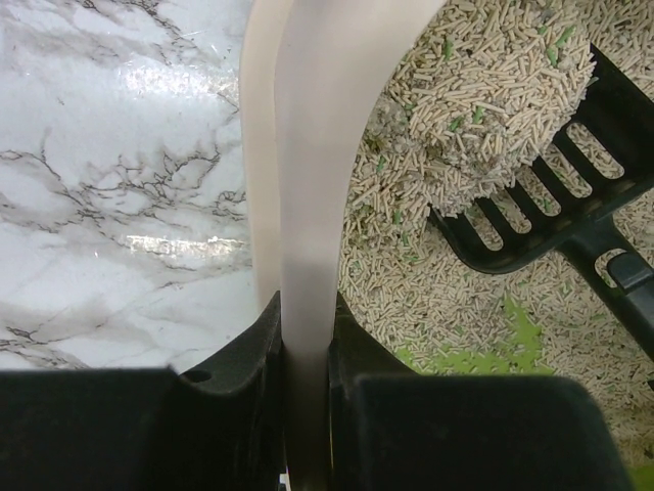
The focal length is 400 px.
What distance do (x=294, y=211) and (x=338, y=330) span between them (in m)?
0.03

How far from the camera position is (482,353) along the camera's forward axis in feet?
0.82

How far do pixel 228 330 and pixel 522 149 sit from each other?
193 mm

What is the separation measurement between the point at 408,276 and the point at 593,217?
98 millimetres

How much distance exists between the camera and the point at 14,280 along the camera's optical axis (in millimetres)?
236

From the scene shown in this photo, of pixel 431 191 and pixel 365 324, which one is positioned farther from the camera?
pixel 365 324

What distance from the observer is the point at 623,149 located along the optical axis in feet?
0.57

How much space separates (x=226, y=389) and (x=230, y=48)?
0.20 meters

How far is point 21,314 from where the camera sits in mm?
242

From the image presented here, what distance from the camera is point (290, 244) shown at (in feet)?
0.30

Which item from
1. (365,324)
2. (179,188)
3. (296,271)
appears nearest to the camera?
(296,271)

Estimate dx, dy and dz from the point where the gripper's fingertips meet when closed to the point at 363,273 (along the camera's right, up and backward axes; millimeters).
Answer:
(26, 5, -84)

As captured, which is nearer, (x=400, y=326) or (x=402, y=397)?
(x=402, y=397)

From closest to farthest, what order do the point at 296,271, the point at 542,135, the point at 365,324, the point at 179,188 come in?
the point at 296,271, the point at 542,135, the point at 179,188, the point at 365,324

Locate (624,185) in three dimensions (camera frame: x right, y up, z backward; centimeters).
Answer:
(12.5, 2.7, -16.8)

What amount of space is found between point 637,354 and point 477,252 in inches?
5.54

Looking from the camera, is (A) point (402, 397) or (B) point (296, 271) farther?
(B) point (296, 271)

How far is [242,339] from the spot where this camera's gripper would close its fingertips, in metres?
0.05

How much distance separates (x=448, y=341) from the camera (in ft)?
0.82

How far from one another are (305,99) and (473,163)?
5.18 inches

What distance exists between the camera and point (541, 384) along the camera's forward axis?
0.03 metres

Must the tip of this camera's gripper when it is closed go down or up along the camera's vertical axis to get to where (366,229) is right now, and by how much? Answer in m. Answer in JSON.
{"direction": "up", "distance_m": 0.030}

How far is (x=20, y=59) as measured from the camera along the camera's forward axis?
203 millimetres

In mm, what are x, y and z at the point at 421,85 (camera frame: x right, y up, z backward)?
(42, 75, -180)

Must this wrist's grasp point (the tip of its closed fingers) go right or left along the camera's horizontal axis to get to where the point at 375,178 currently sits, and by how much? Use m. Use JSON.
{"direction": "right", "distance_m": 0.030}

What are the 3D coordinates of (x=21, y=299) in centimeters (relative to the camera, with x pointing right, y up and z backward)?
(-18.6, -2.9, -23.9)

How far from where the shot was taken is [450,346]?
0.25 metres
